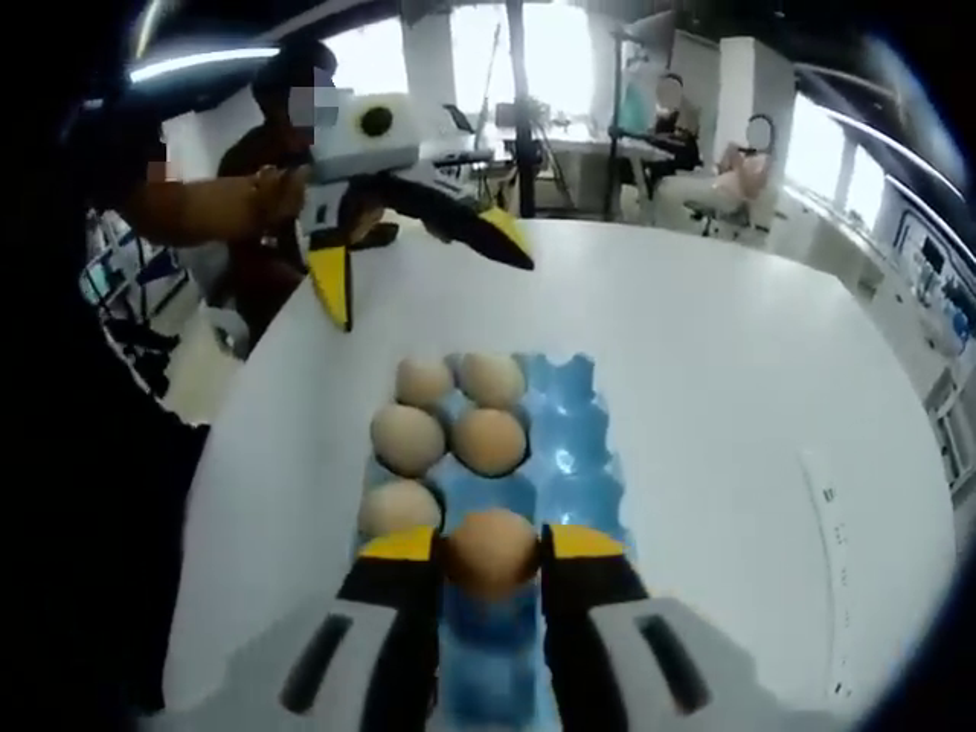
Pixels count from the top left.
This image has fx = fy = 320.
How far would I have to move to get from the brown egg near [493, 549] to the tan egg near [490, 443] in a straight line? 3.0 inches
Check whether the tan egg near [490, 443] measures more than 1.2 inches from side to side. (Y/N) Y
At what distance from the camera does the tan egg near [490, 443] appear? 6.6 inches
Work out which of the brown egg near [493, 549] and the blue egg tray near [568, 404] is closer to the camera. The brown egg
